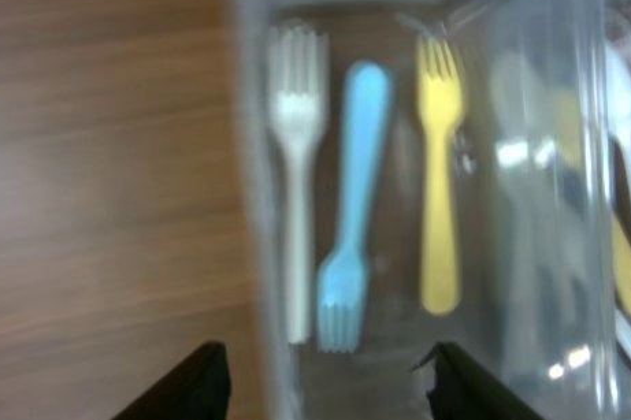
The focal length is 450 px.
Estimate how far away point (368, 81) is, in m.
0.26
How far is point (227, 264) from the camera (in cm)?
24.9
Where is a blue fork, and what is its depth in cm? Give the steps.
Location: (368, 81)
Opposite edges: (335, 350), (370, 64)
Apparent size = sqrt((370 - 335)^2 + (350 - 64)^2) = 288 px
Actual size: about 16.8 cm
Distance = focal length * actual size / apparent size = 450 * 16.8 / 288 = 26.2 cm
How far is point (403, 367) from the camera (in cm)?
27.1
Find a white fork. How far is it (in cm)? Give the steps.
Location: (299, 47)
Opposite edges: (298, 28), (298, 342)
Apparent size = 342 - 28 = 314 px
Actual size: about 17.9 cm
Distance = focal length * actual size / apparent size = 450 * 17.9 / 314 = 25.7 cm
